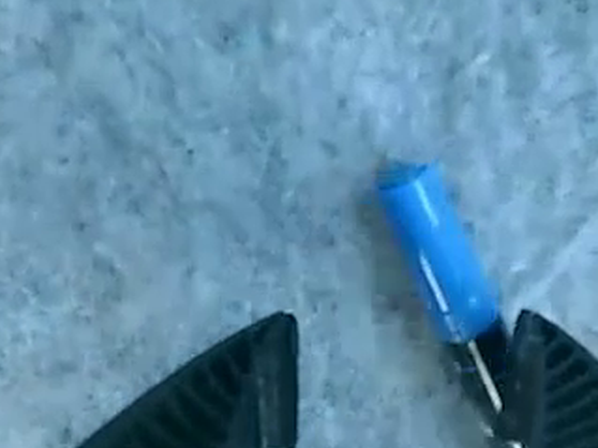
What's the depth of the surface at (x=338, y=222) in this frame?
12.3 cm.

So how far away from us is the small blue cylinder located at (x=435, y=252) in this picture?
11.6 cm.

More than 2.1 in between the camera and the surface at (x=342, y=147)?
Yes.

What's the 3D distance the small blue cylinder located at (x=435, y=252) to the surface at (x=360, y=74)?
2.7 cm.

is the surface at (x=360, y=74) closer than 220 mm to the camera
Yes.

